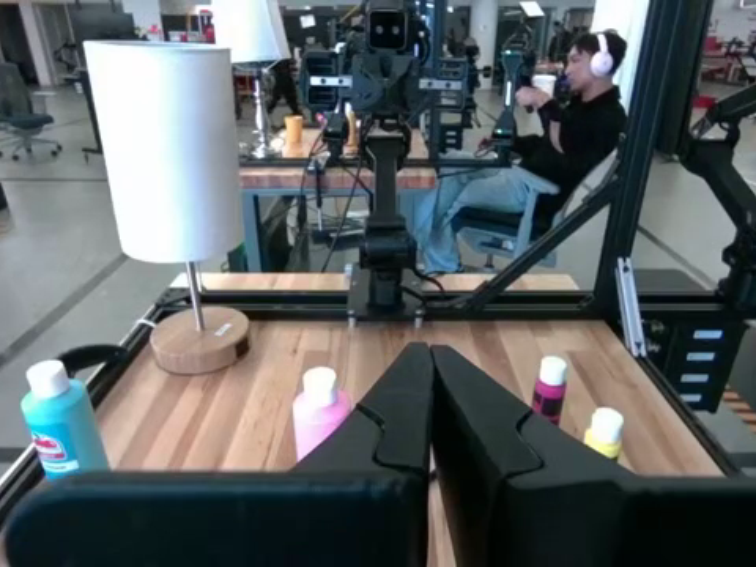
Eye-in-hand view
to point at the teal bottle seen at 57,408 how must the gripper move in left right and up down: Left by 29.1 centimetres, down by 18.7 centimetres.
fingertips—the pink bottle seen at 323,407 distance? 32.5 centimetres.
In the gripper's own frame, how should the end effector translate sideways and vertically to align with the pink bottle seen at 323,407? Left by 6.4 centimetres, down by 18.0 centimetres.
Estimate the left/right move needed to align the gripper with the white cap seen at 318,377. Left by 6.8 centimetres.
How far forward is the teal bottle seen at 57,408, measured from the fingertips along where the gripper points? 27.0 centimetres.
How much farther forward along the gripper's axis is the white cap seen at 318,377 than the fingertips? 27.5 centimetres.
